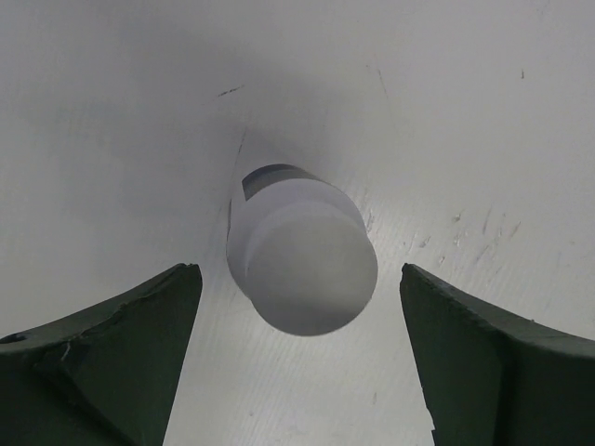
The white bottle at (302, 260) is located 4.7 centimeters from the end effector's fingertips.
